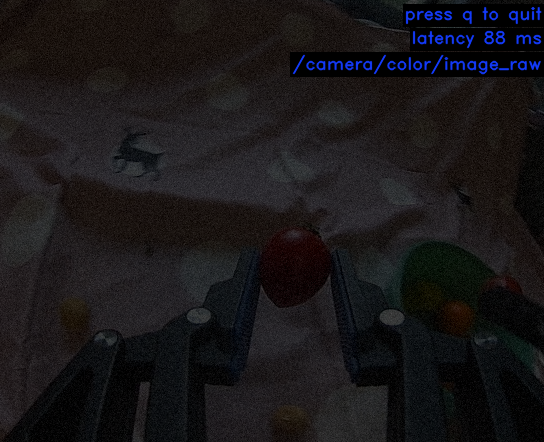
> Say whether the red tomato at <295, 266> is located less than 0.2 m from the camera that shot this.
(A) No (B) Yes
B
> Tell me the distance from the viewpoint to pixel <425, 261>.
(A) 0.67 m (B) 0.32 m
B
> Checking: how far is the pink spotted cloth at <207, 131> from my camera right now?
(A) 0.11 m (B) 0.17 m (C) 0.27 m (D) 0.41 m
D
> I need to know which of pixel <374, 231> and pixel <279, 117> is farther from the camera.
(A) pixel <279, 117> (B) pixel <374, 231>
A
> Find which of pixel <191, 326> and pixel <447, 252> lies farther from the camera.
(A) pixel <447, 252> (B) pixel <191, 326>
A
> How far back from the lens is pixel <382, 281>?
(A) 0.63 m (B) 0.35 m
B
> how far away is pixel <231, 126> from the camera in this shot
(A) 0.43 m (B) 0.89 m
A
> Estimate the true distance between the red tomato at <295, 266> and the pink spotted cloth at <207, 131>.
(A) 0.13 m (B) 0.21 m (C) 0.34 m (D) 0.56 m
C
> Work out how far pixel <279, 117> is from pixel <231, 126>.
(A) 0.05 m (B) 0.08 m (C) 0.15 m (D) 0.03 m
B
